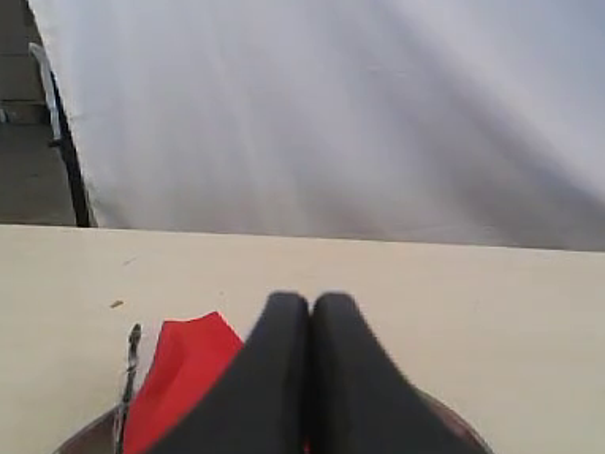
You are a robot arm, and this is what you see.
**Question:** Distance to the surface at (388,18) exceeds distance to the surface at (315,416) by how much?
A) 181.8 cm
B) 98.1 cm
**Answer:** B

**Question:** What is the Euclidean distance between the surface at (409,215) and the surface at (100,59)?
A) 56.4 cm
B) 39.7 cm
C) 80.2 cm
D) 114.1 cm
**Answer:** A

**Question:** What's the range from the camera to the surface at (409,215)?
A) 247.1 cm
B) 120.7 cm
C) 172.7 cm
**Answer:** B

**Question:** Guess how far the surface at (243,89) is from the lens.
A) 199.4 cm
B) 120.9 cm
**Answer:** B

